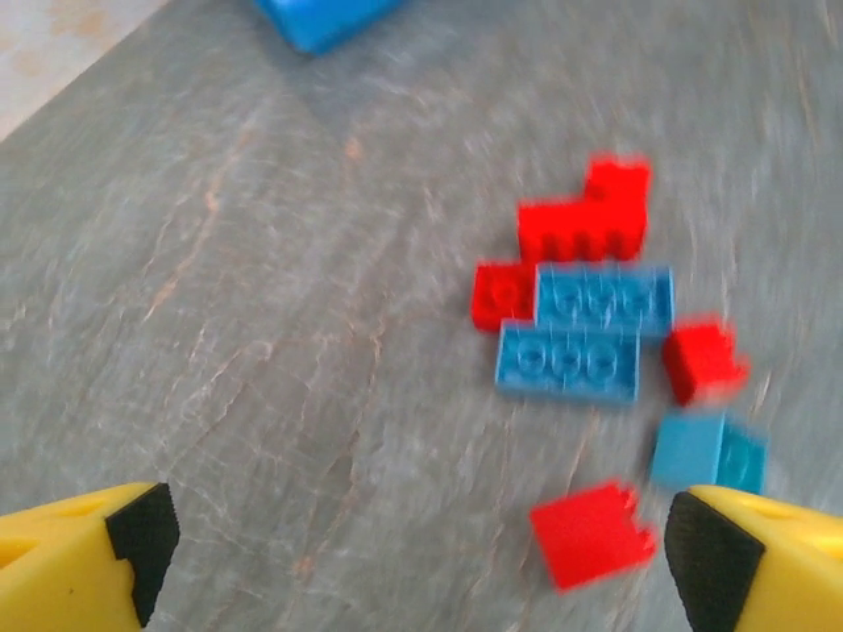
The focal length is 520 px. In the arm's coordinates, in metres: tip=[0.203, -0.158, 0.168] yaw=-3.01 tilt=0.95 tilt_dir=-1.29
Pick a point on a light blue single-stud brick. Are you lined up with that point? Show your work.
Light blue single-stud brick: pixel (704, 448)
Going straight down, the gripper lands at: (501, 557)
Gap right in the picture ≈ 0.087 m
Gap up in the picture ≈ 0.037 m
Picture right, in the arm's axes = (cos(yaw), sin(yaw)) = (cos(-3.01), sin(-3.01)) = (-0.991, -0.131)
Picture up, in the arm's axes = (-sin(yaw), cos(yaw)) = (0.131, -0.991)
Move = gap right × picture right + gap up × picture up = 0.087 × (-0.991, -0.131) + 0.037 × (0.131, -0.991) = (-0.081, -0.048) m
Target = tip + move = (0.203, -0.158) + (-0.081, -0.048) = (0.122, -0.206) m
Length of the move = √((-0.081)² + (-0.048)²) = 0.094 m
Lined up (within 0.02 m)? 0.094 ≥ 0.02, so no
